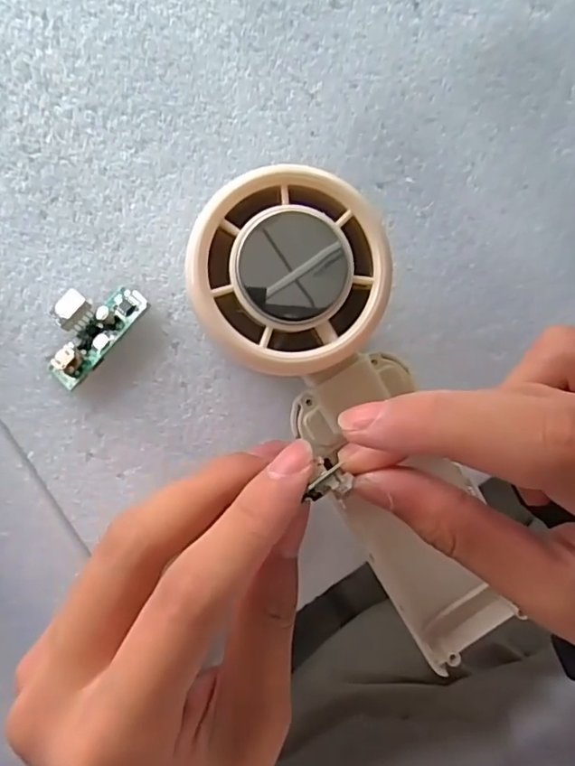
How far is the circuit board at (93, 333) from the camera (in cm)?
19.4
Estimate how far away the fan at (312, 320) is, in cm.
17.3
